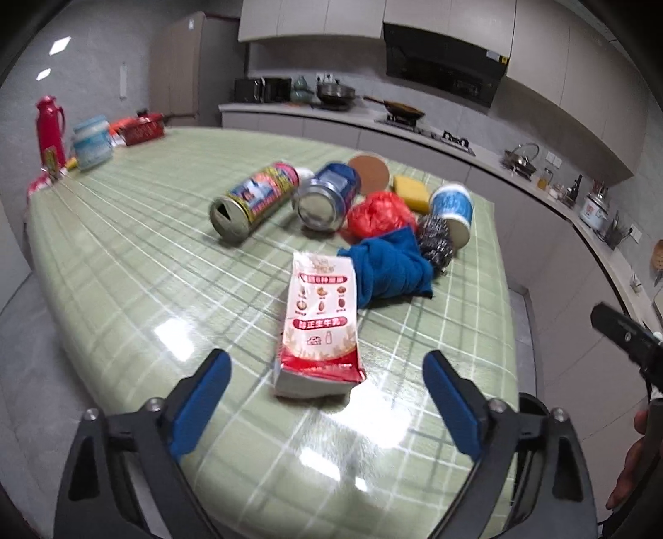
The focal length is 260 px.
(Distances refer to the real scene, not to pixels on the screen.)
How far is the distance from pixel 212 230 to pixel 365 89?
7.138ft

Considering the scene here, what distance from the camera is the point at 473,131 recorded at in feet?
4.93

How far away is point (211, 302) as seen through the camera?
0.650 ft

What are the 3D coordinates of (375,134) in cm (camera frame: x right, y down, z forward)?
(34.2, -97.8, 145.0)

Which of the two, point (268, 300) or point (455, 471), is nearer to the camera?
point (455, 471)

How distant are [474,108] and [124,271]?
227.5cm

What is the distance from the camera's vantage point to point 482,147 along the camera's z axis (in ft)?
5.07

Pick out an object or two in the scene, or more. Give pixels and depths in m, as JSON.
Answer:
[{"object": "green checked table", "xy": [124, 257], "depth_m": 0.220}, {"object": "flattened milk carton", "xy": [319, 328], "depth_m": 0.154}]

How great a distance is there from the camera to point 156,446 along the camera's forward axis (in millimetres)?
47

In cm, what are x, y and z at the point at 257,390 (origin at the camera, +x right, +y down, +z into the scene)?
(-4.3, 7.0, 14.7)

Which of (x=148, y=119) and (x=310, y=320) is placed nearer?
(x=310, y=320)

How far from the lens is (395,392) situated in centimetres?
15.7

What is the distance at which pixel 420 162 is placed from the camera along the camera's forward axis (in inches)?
56.54

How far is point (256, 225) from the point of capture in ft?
0.87

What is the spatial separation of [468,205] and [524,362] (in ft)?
4.95

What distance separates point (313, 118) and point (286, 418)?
1907 millimetres

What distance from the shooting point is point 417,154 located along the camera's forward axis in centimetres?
141.3

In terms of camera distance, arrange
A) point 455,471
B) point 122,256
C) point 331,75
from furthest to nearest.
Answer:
point 331,75 → point 122,256 → point 455,471
